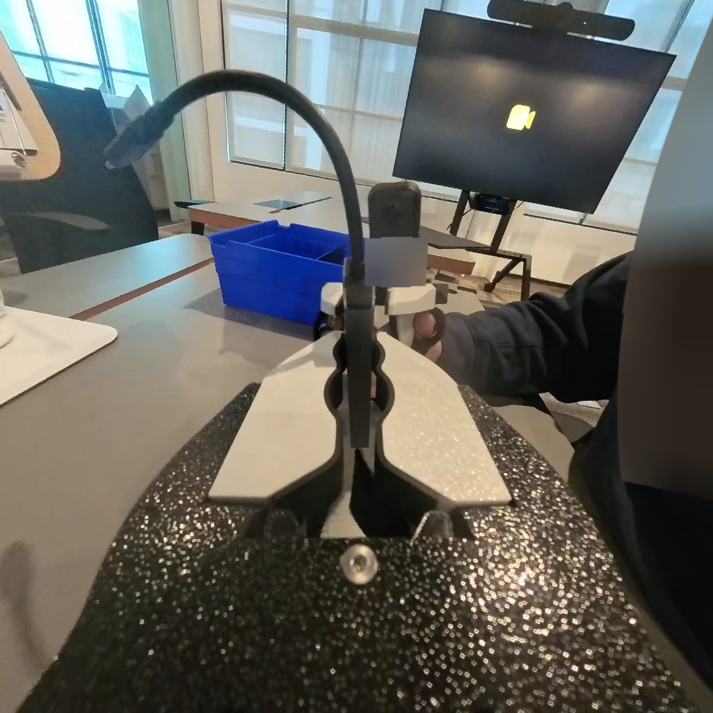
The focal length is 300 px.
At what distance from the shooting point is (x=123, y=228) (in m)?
1.055

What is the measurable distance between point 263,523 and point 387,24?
14.722 ft

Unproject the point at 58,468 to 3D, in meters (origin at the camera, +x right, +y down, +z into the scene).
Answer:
(-0.208, 0.078, 0.209)

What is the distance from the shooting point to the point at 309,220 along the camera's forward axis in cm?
91.8

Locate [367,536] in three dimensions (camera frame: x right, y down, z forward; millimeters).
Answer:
(7, 121, 202)

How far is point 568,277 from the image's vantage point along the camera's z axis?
3.836 metres

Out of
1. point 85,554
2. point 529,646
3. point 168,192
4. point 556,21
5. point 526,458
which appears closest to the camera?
point 529,646

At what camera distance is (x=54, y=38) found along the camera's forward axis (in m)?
3.282

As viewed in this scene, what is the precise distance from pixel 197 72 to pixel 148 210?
11.273 ft

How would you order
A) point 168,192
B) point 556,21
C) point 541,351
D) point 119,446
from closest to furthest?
point 119,446 < point 541,351 < point 556,21 < point 168,192

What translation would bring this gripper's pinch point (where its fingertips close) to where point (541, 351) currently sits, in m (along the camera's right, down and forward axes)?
(0.221, 0.003, 0.213)

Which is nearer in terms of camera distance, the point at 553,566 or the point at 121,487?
the point at 553,566

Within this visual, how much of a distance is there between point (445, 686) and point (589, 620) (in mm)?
26

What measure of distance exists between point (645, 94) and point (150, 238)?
3.135 metres

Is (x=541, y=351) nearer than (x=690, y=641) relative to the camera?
No

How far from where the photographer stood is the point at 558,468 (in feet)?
0.930

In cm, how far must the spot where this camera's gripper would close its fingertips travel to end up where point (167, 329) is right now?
34.0

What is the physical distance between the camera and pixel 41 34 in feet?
10.727

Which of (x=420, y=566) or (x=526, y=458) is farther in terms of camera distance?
(x=526, y=458)

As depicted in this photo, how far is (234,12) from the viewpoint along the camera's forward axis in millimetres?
3091

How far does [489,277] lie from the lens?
3.802m

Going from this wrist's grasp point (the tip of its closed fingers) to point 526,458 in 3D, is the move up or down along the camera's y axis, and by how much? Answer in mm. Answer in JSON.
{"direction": "down", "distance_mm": 34}

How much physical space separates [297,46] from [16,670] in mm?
4607

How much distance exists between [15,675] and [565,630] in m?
0.221

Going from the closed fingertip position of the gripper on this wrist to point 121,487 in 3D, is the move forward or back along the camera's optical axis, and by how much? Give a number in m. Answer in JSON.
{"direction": "forward", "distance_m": 0.061}

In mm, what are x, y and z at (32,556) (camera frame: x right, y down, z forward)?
(-179, 110, 165)

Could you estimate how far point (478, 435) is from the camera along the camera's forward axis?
0.078 m
